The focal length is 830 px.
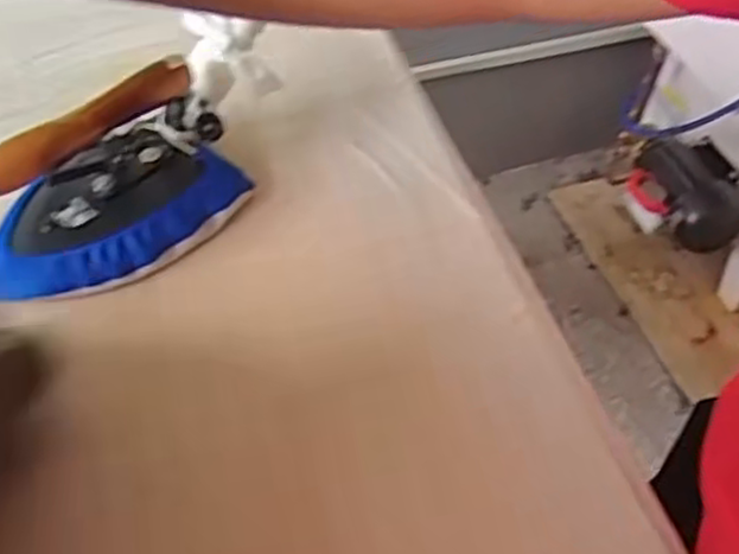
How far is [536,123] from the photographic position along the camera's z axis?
1.87m

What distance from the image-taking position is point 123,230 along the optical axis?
23.82 inches

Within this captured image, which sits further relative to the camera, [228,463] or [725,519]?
[228,463]

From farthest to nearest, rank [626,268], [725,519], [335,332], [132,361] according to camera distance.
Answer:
[626,268] → [335,332] → [132,361] → [725,519]

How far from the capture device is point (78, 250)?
600mm

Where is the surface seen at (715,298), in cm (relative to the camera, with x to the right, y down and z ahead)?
(70.3, 3.6, 175.7)

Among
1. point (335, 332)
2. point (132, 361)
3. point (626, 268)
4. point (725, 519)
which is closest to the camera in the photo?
point (725, 519)

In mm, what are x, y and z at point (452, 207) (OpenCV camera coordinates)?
(67, -59, 681)

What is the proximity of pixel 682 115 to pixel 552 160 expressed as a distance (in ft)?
1.10

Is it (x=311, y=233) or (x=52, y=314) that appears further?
(x=311, y=233)

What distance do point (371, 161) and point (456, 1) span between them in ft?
1.17

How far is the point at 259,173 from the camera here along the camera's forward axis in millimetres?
683

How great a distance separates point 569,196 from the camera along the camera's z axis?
76.13 inches

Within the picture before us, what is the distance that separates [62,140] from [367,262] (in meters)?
0.25

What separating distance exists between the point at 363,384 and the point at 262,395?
71 millimetres

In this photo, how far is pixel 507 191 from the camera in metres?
1.97

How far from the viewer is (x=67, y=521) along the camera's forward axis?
51.8 centimetres

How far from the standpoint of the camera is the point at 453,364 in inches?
24.03

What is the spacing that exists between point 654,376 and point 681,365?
0.06 metres

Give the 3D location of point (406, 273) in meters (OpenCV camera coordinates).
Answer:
(0.028, -0.005, 0.654)

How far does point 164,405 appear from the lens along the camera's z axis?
0.56 metres

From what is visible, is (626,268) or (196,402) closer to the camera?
(196,402)

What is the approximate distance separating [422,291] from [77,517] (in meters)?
0.28
